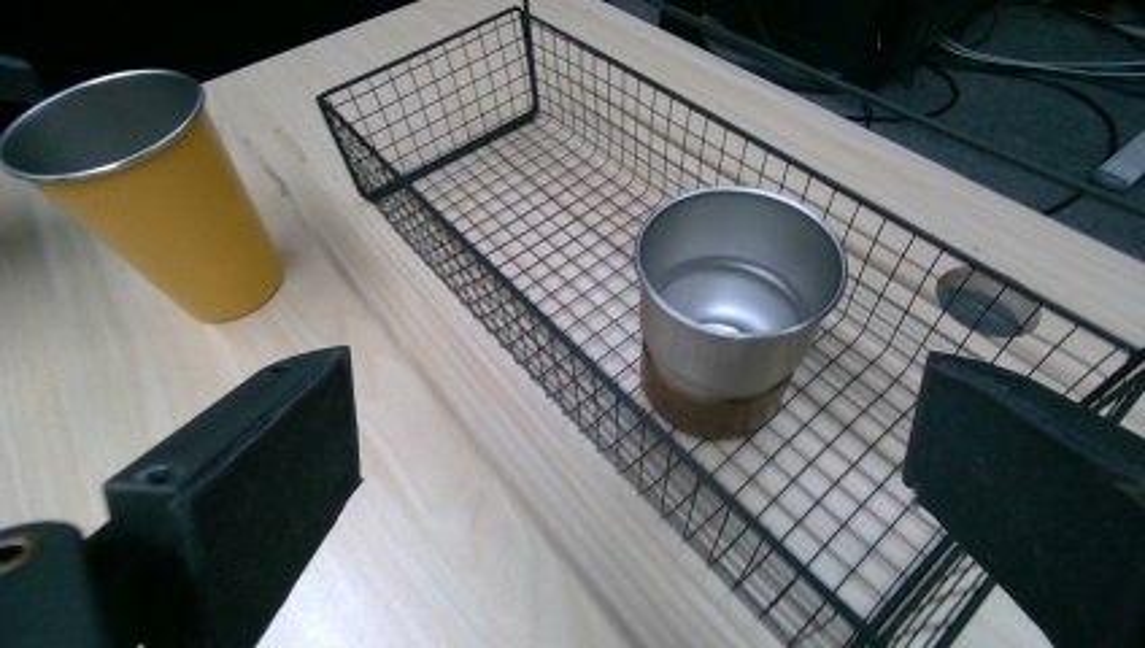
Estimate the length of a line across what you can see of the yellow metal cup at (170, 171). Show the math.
Real size ≈ 7.3 cm
Edge pixels: (112, 246), (209, 123)
Size in pixels = √((209 - 112)² + (246 - 123)²) = 157 px
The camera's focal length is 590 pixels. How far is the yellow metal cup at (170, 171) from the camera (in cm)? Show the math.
Depth = focal length × real size / size in pixels = 590 × 7.3 / 157 = 27.4 cm
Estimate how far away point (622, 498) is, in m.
0.256
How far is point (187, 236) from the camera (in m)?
0.279
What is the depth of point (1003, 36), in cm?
174.4
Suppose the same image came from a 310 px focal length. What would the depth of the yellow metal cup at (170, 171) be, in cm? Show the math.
Depth = focal length × real size / size in pixels = 310 × 7.3 / 157 = 14.4 cm
